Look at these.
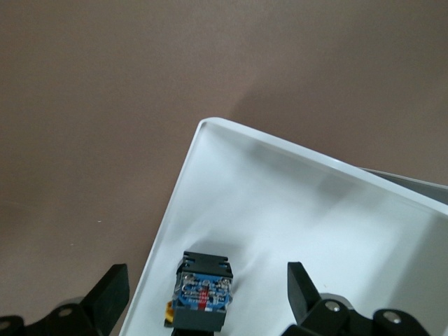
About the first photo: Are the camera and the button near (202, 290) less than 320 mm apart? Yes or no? yes
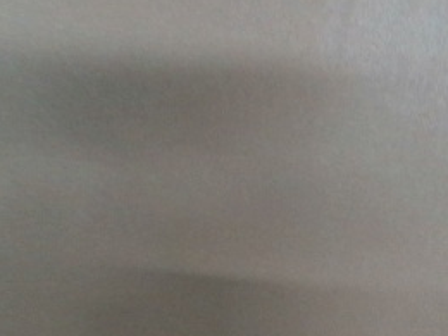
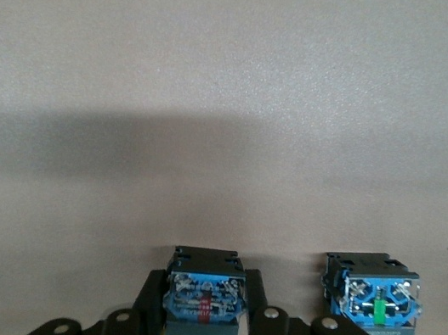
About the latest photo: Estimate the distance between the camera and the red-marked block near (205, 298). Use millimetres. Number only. 141
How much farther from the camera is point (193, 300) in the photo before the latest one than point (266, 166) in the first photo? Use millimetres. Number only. 70
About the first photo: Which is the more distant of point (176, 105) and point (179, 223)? point (176, 105)
